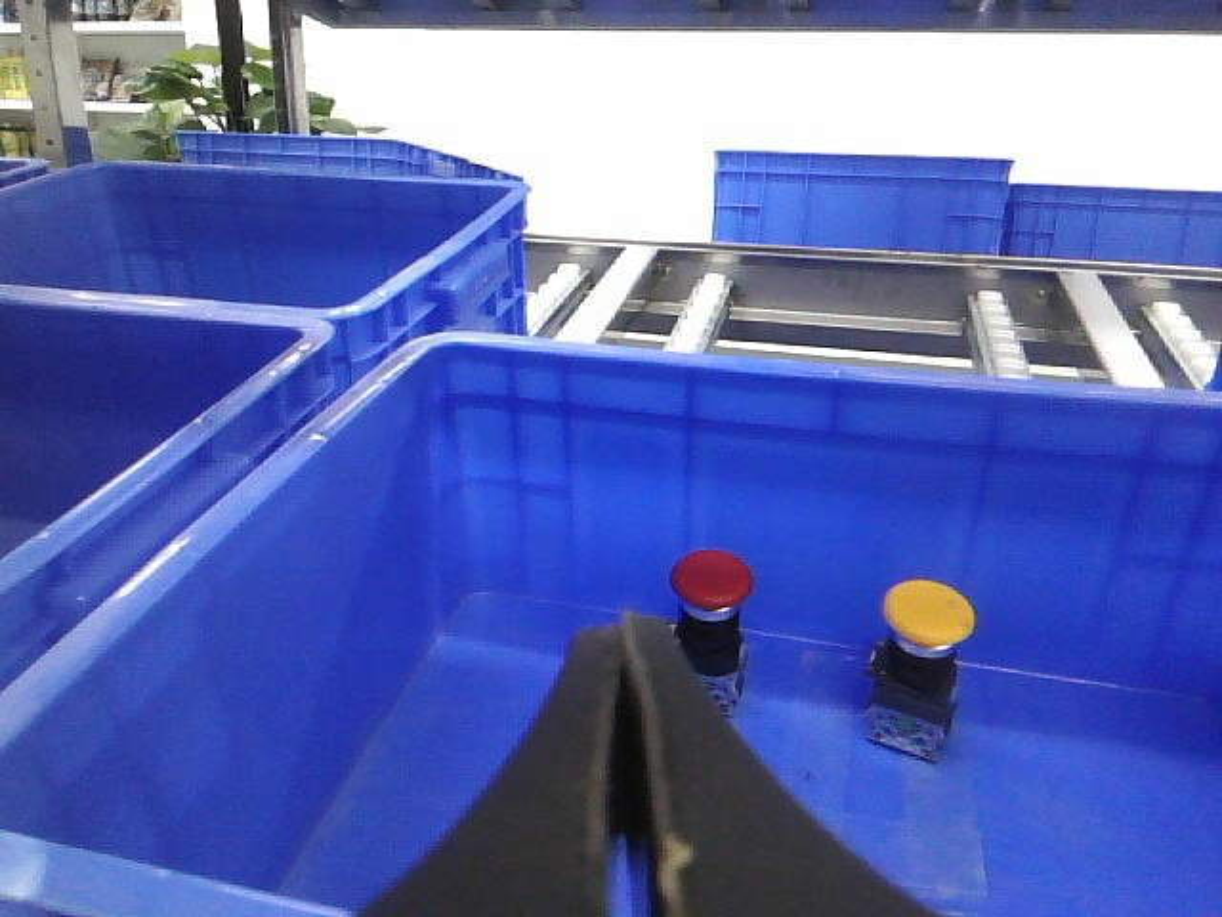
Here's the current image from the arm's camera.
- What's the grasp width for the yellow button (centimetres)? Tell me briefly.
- That'd be about 3.7 cm.
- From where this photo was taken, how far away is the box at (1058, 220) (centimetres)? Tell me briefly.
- I'd estimate 136.5 cm.
